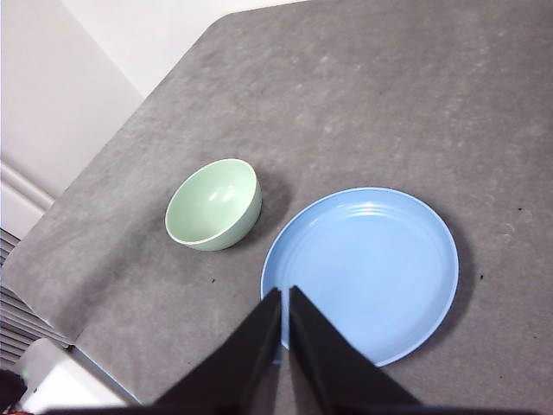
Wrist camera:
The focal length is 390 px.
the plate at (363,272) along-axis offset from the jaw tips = 24 cm
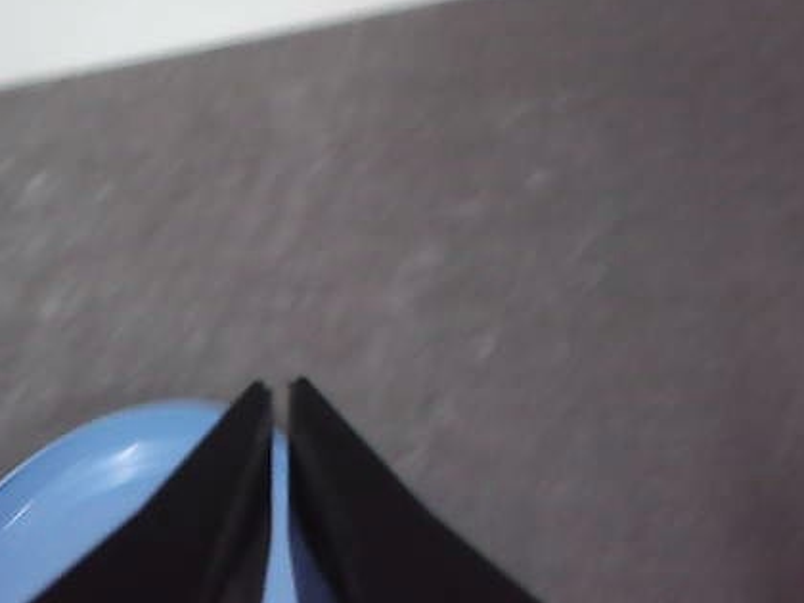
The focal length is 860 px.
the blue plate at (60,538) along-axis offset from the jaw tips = 22 cm
